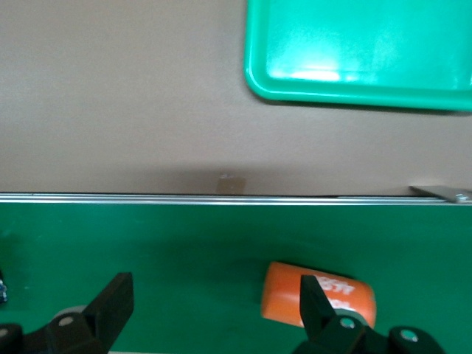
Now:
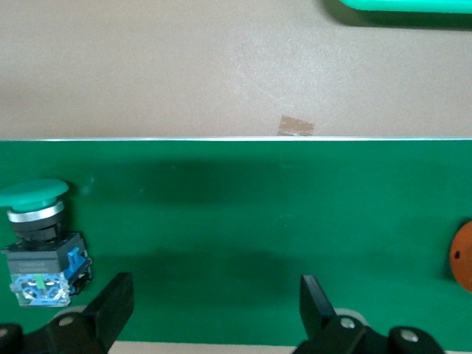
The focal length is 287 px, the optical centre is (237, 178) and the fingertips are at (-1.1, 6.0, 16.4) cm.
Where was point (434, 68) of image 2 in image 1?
[333, 139]
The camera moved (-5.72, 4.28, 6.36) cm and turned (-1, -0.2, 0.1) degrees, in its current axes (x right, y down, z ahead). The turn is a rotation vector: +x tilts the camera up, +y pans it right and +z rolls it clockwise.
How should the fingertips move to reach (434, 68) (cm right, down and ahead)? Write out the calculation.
Match in image 1: (333, 139)
Lens distortion: small
With the camera's turn undone = (333, 139) rotated by (1, 0.2, -0.1) degrees = (334, 134)
Parallax in x = 334 - 434 = -100 px
Pixels from centre = 334 - 237 = 97 px
Depth = (focal length * move right - pixels from centre * move ahead) / parallax = (287 * (-5.72) - 97 * 6.36) / (-100) = (-1641.64 - 616.92) / (-100) = -2258.56 / (-100) = 22.6 cm
Right of the camera ≈ 15.7 cm
Down from the camera ≈ -8.7 cm
Offset = (right, down, depth) - fingertips = (15.7, -8.7, 22.6) - (-1.1, 6.0, 16.4) = (16.8, -14.7, 6.2) cm
Between the fingers? no
